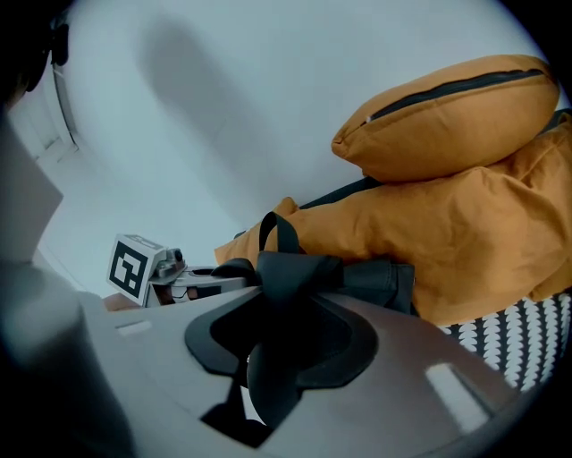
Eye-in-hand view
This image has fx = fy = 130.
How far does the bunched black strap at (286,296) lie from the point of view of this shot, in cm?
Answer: The depth is 8.6 centimetres.
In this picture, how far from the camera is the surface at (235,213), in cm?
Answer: Approximately 52.6 centimetres.
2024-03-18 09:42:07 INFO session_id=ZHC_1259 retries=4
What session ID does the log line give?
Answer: ZHC_1259
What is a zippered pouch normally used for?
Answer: It is used for holding and carrying small belongings.
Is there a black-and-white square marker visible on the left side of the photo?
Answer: Yes, there is a black-and-white square marker on a white cube at the left.
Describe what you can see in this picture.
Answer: A gripper with black fingers and a black strap-like item between them is in front of an orange-yellow zippered pouch resting on rumpled cloth of the same colour, with a pale wall behind and a black-and-white marker cube to the left.
